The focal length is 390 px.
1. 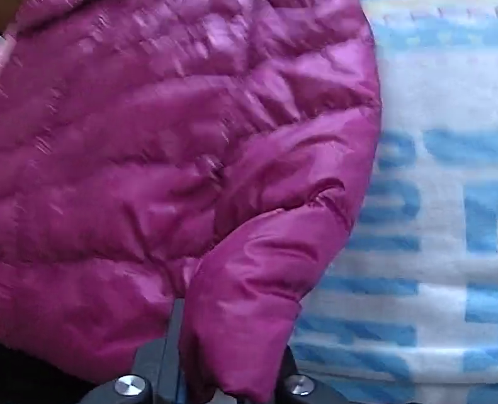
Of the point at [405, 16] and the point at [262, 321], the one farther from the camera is the point at [405, 16].
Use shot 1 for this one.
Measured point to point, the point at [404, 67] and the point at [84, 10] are 0.369 m apart.
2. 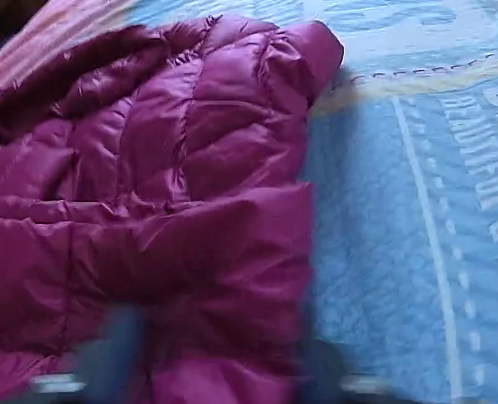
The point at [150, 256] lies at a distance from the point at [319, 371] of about 0.072 m.
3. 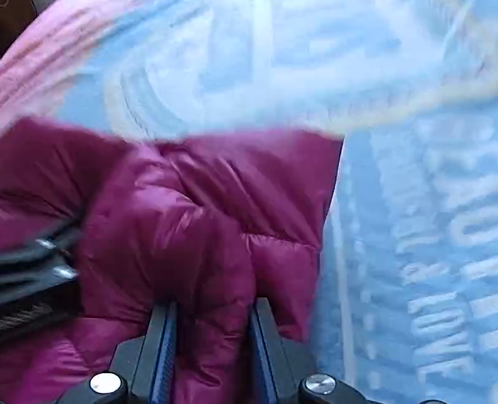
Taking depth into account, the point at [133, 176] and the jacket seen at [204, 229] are 0.039 m apart.
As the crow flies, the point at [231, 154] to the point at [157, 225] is 0.044 m.
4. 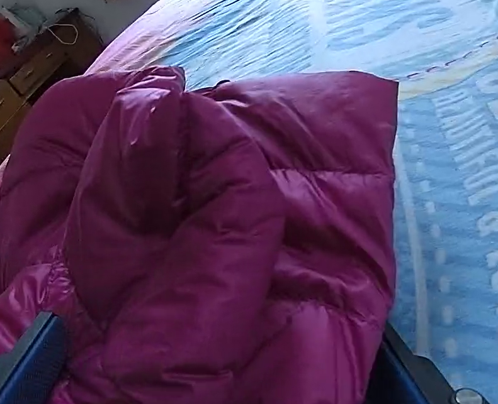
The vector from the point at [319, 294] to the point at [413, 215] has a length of 0.072 m.
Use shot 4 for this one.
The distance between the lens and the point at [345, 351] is 0.088 m.
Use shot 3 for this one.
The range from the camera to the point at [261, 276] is 0.121 m.
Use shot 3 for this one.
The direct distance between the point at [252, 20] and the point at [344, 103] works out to 0.175 m.
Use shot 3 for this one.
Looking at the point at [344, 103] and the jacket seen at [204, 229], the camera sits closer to the jacket seen at [204, 229].
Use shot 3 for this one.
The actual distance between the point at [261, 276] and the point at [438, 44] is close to 0.234 m.
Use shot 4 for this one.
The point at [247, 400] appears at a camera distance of 0.086 m.
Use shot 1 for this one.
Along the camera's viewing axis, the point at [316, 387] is 0.077 m out.
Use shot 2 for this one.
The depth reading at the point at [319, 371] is 0.081 m.
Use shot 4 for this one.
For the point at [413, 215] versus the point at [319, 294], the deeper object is the point at [413, 215].
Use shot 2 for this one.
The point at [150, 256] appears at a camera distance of 0.129 m.
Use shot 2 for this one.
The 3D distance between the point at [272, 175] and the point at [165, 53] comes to 0.150 m.
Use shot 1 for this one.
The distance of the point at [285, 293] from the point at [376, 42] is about 0.135 m.
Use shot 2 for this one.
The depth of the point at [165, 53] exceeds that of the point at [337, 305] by 0.113 m.
